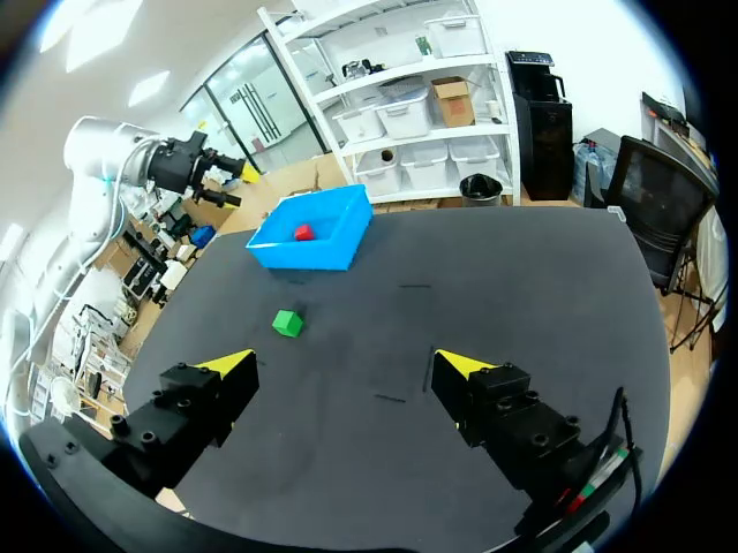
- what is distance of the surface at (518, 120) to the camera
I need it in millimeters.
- Its depth is about 1061 mm.
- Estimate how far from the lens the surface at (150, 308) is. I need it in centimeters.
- 237.2 cm from the camera.
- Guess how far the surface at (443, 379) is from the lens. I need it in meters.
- I'd say 0.094 m.
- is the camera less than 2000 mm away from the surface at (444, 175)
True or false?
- true
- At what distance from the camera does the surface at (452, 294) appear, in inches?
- The depth is 12.0 in.
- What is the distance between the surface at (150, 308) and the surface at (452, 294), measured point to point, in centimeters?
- About 355.2 cm apart.
